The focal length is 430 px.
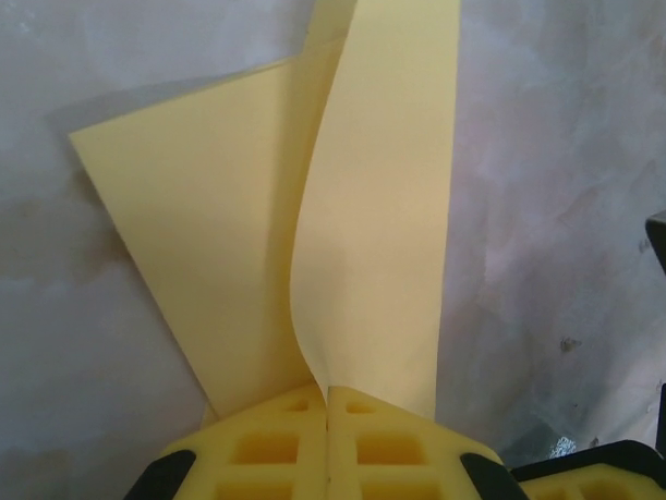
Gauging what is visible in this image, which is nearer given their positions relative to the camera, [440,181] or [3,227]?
[3,227]

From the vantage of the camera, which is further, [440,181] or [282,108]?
[440,181]

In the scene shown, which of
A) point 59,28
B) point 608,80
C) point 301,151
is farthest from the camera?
point 608,80

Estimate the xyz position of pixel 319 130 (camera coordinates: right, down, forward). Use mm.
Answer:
(-3, -24, 85)

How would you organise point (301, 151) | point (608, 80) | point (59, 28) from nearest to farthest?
point (59, 28) < point (301, 151) < point (608, 80)

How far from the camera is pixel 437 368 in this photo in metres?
0.113

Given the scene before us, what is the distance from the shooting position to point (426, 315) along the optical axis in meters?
0.106

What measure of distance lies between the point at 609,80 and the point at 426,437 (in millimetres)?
125

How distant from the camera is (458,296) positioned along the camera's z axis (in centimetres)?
11.3

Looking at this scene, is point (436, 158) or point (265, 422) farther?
point (436, 158)

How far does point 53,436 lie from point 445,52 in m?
0.107

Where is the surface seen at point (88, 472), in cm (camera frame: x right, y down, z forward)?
(-4.2, 3.9, 7.3)

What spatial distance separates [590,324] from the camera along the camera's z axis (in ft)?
0.487

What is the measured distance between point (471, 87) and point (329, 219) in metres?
0.050

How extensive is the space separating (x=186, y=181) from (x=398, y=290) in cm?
5.3

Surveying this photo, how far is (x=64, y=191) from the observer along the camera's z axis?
65 millimetres

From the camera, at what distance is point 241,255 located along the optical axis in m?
0.080

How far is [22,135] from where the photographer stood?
0.200ft

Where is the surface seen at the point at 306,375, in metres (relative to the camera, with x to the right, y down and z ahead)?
(-0.006, 0.027, 0.091)

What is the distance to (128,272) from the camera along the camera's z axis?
0.071m

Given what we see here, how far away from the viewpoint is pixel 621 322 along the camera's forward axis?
0.526 feet

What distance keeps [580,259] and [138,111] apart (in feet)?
0.442
